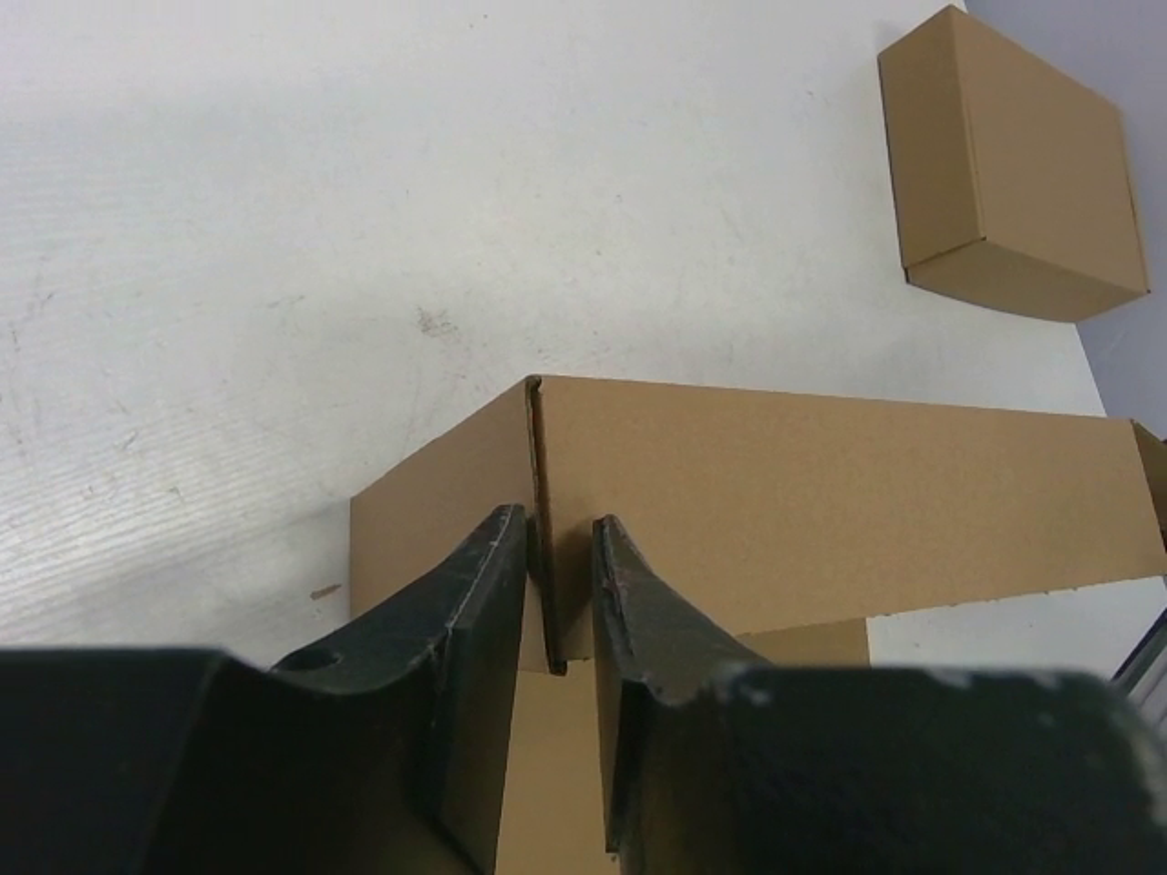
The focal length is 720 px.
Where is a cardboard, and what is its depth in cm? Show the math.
Location: (792, 511)
Opposite edges: (758, 392), (758, 633)
Apparent span = 633 − 392 = 241 px
Actual span ≈ 5.7 cm
Distance = focal length × actual span ÷ apparent span = 720 × 5.7 ÷ 241 = 17.0 cm
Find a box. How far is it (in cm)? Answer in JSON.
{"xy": [1011, 174], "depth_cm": 51.8}
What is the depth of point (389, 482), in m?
0.245
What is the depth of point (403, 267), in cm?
33.1
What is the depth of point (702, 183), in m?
0.441
